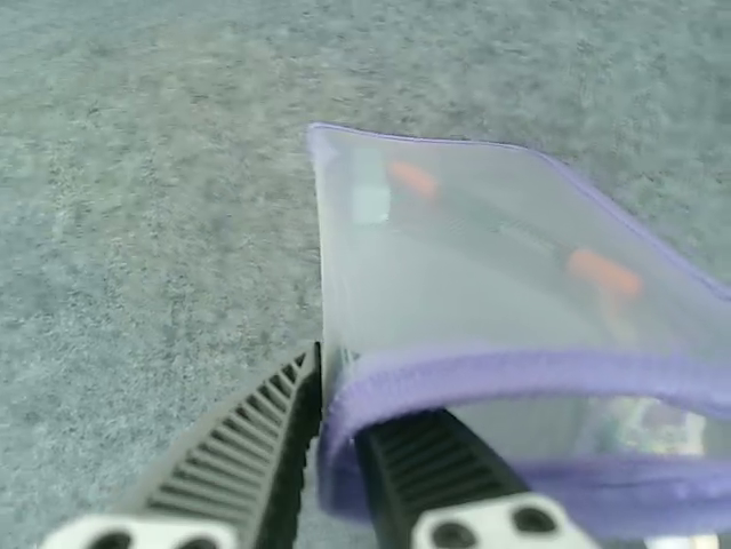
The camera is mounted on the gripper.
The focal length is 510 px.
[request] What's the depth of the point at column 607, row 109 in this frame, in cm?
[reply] 30.0 centimeters
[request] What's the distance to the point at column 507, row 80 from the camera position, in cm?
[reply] 30.2 centimeters
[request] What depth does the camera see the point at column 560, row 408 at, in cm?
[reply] 23.1 centimeters
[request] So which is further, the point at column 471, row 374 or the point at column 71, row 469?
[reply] the point at column 71, row 469
